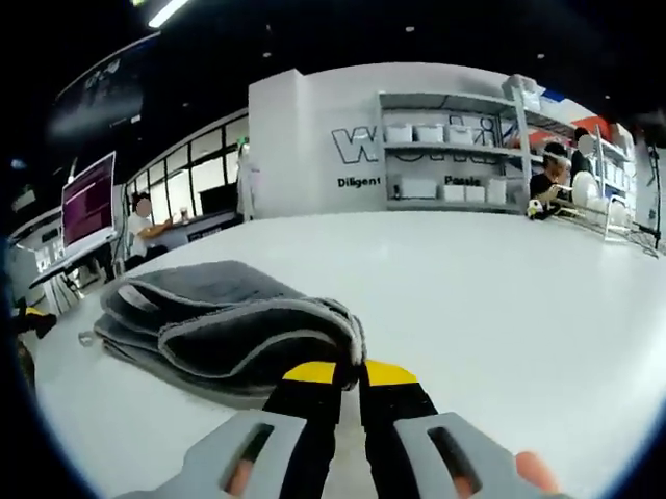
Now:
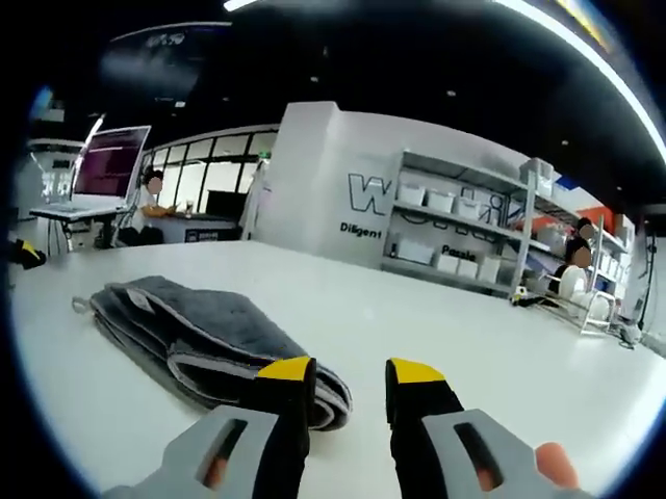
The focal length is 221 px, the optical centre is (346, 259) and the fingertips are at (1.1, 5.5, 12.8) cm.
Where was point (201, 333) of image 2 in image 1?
[184, 301]
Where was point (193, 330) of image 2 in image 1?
[176, 301]
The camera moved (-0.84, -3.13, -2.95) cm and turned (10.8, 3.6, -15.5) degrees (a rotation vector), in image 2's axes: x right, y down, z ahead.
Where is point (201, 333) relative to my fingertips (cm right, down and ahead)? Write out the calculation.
Match in image 1: (184, 301)
Lens distortion: noticeable, but triangulation still works here
With the camera's turn undone = (184, 301) rotated by (-10.8, -3.6, 15.5) degrees = (143, 297)
Shift in x = 143 - 201 = -58 px
Pixels from centre = 143 - 346 = -203 px
Depth = (focal length * move right - pixels from centre * move ahead) / shift = (221 * (-0.84) - (-203) * (-2.95)) / (-58) = (-185.64 - 598.85) / (-58) = -784.49 / (-58) = 13.5 cm
Right of the camera ≈ -11.0 cm
Down from the camera ≈ 5.6 cm
Offset = (right, down, depth) - fingertips = (-11.0, 5.6, 13.5) - (1.1, 5.5, 12.8) = (-12.1, 0.1, 0.7) cm
Between the fingers? no
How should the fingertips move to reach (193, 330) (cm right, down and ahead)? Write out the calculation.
Match in image 1: (176, 301)
Lens distortion: noticeable, but triangulation still works here
With the camera's turn undone = (176, 301) rotated by (-10.8, -3.6, 15.5) degrees = (135, 295)
Shift in x = 135 - 193 = -58 px
Pixels from centre = 135 - 346 = -211 px
Depth = (focal length * move right - pixels from centre * move ahead) / shift = (221 * (-0.84) - (-211) * (-2.95)) / (-58) = (-185.64 - 622.45) / (-58) = -808.09 / (-58) = 13.9 cm
Right of the camera ≈ -12.3 cm
Down from the camera ≈ 5.6 cm
Offset = (right, down, depth) - fingertips = (-12.3, 5.6, 13.9) - (1.1, 5.5, 12.8) = (-13.4, 0.1, 1.1) cm
Between the fingers? no
